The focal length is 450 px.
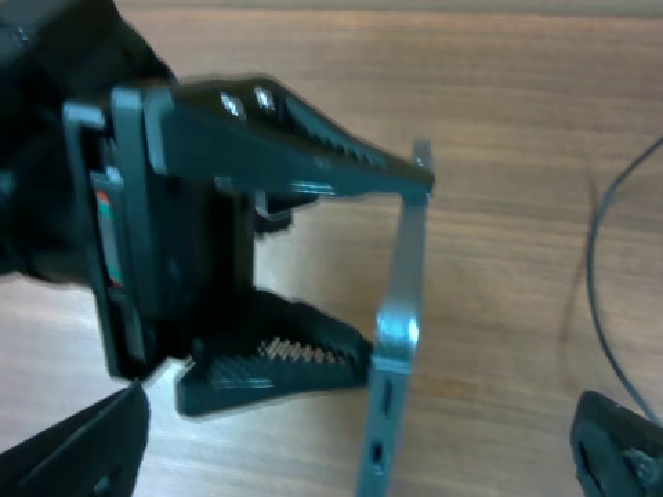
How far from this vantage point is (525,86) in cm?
42.1

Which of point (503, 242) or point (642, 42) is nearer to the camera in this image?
point (503, 242)

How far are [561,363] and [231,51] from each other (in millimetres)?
455

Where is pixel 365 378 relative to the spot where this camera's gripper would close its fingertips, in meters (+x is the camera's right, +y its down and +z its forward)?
(0.007, 0.015, 0.074)

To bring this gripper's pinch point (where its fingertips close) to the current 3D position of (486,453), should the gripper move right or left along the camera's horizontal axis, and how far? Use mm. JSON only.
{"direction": "right", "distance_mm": 107}

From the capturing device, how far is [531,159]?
1.289 ft

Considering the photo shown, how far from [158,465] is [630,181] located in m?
0.455

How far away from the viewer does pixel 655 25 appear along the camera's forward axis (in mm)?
419

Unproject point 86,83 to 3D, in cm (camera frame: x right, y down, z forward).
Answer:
(-10.8, -7.3, 20.4)

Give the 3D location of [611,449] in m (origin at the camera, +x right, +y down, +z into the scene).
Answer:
(0.051, 0.036, 0.077)

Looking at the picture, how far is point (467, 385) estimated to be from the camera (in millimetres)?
336

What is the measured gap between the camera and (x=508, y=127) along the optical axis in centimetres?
40.9

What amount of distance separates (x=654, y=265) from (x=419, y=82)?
27.0 cm

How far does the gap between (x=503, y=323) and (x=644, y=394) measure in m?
0.110

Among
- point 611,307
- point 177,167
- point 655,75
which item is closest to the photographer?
point 177,167

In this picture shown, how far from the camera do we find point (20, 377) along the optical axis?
0.407m

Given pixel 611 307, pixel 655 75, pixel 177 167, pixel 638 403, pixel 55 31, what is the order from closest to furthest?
pixel 177 167 → pixel 55 31 → pixel 638 403 → pixel 611 307 → pixel 655 75

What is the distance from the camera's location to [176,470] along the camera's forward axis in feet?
1.161

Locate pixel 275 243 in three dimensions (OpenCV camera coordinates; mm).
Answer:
(-49, -4, 410)

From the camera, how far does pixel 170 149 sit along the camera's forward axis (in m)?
0.123

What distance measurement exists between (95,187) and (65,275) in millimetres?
48

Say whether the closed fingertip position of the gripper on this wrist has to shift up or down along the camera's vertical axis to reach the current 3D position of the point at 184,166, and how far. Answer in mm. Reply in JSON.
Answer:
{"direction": "up", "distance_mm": 57}

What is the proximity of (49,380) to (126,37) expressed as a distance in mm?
315

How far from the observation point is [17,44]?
0.594 ft

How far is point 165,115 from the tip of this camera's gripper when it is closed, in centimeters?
8.9

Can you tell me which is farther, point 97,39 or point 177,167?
point 97,39

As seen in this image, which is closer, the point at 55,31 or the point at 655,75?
the point at 55,31
